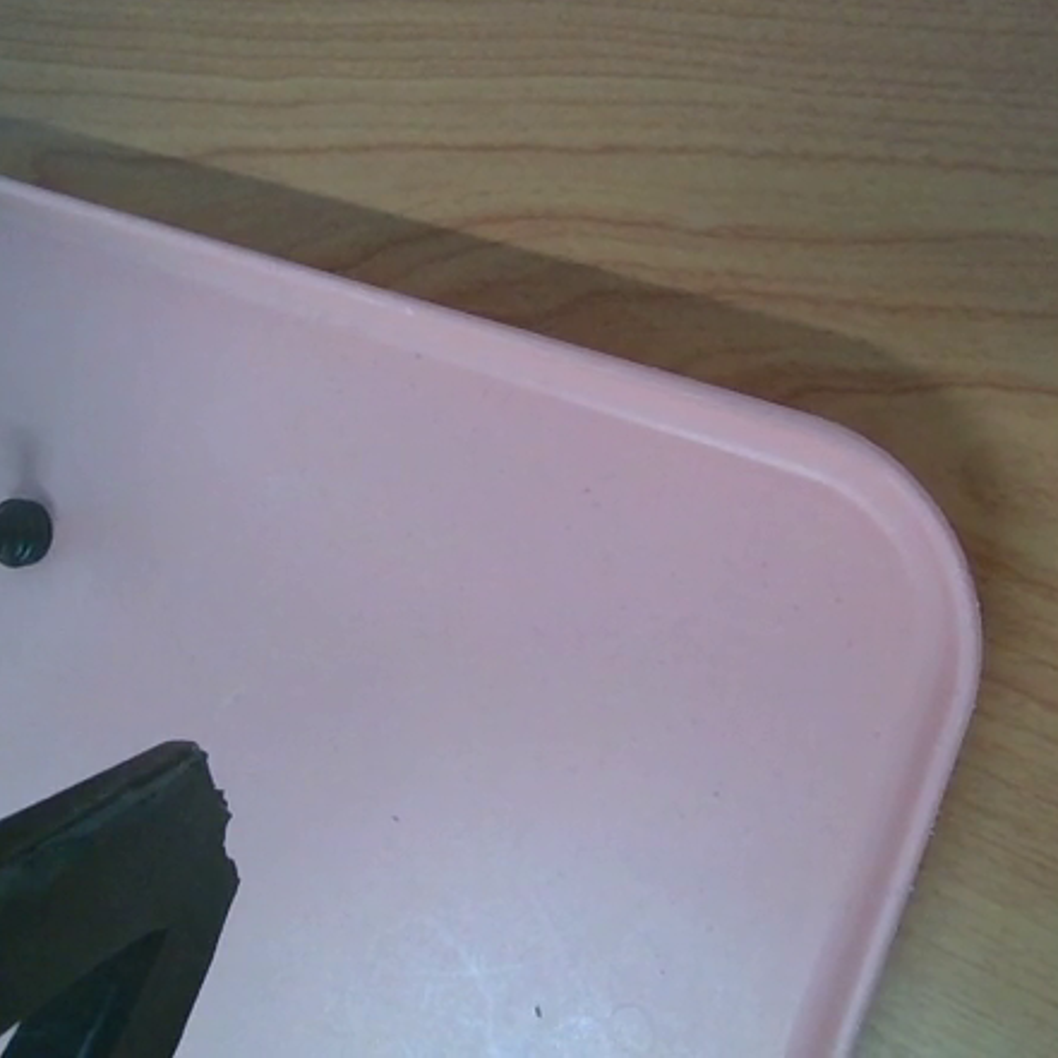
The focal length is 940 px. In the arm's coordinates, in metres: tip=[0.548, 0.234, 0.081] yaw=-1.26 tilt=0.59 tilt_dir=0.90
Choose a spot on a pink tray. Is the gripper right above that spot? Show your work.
Pink tray: pixel (564, 656)
Spot straight below the gripper: (816, 700)
Error right in the picture ~ -0.046 m
Error up in the picture ~ 0.005 m
Picture right, in the arm's axes = (cos(yaw), sin(yaw)) = (cos(-1.26), sin(-1.26)) = (0.306, -0.952)
Picture up, in the arm's axes = (-sin(yaw), cos(yaw)) = (0.952, 0.306)
Move = error right * picture right + error up * picture up = -0.046 * (0.306, -0.952) + 0.005 * (0.952, 0.306) = (-0.009, 0.045) m
Target = tip + move = (0.548, 0.234) + (-0.009, 0.045) = (0.539, 0.279) m
Distance to move = sqrt((-0.009)**2 + 0.045**2) = 0.046 m
Lined up (within 0.02 m)? 0.046 >= 0.02, so no
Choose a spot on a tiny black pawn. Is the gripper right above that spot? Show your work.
Tiny black pawn: pixel (15, 531)
Spot straight below the gripper: (816, 700)
Error right in the picture ~ -0.178 m
Error up in the picture ~ 0.026 m
Picture right, in the arm's axes = (cos(yaw), sin(yaw)) = (cos(-1.26), sin(-1.26)) = (0.306, -0.952)
Picture up, in the arm's axes = (-sin(yaw), cos(yaw)) = (0.952, 0.306)
Move = error right * picture right + error up * picture up = -0.178 * (0.306, -0.952) + 0.026 * (0.952, 0.306) = (-0.030, 0.177) m
Target = tip + move = (0.548, 0.234) + (-0.030, 0.177) = (0.518, 0.411) m
Distance to move = sqrt((-0.030)**2 + 0.177**2) = 0.180 m
Lined up (within 0.02 m)? 0.180 >= 0.02, so no
